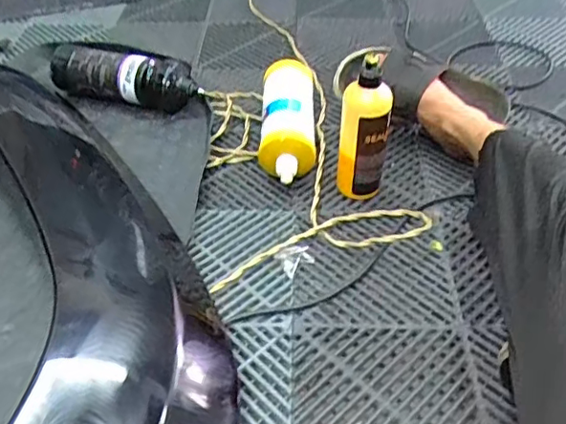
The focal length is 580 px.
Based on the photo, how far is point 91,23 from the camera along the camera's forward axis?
1.277 metres

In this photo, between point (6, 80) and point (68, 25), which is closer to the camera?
point (6, 80)

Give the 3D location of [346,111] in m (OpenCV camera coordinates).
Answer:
(0.080, -0.127, 0.725)

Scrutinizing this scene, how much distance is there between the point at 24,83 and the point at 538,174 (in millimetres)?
863

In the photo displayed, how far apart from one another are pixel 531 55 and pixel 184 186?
734 mm

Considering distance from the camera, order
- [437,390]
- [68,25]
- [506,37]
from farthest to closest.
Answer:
[68,25] → [506,37] → [437,390]

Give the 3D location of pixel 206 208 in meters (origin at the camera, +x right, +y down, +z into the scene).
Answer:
(-0.109, -0.005, 0.824)

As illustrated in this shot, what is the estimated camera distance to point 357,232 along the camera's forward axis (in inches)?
30.93

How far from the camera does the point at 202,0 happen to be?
4.317ft

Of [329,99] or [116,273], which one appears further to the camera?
[329,99]

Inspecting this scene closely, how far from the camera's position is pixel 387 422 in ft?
1.971

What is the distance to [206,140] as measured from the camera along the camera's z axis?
892 mm

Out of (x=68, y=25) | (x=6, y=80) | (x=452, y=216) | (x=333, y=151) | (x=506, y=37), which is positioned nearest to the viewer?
(x=452, y=216)

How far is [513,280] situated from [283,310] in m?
0.262

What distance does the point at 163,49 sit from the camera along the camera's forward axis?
1211mm

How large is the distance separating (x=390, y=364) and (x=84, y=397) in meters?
0.329

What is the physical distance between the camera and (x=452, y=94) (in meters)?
0.869

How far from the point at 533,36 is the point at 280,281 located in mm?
772

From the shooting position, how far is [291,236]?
77.9 cm

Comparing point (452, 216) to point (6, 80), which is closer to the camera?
point (452, 216)

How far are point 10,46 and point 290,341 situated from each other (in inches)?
34.50

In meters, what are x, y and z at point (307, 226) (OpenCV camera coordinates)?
(0.034, 0.021, 0.798)

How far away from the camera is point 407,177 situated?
0.870 meters
